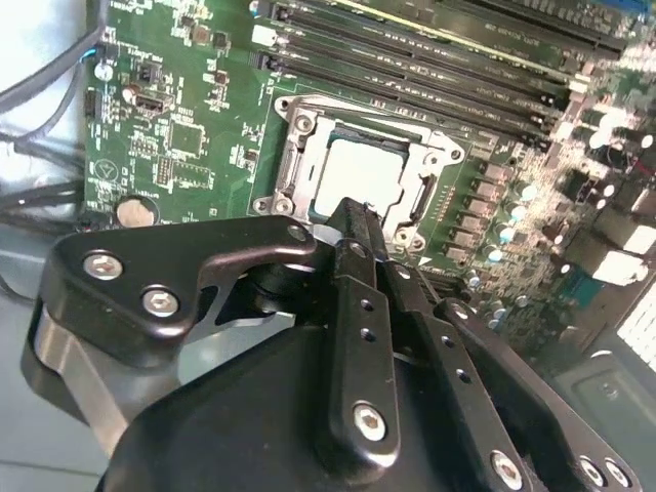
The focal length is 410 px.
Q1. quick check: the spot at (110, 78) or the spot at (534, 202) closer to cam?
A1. the spot at (110, 78)

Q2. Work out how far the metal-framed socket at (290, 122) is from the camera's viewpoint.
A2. 20.6 cm

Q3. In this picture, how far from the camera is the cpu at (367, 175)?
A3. 21.5 cm

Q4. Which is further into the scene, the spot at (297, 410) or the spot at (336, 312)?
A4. the spot at (336, 312)

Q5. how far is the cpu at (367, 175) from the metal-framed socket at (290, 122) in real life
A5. 4.8 cm

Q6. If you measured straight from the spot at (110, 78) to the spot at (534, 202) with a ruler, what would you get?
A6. 23.7 cm

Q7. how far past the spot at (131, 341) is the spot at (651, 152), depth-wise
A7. 14.6 cm

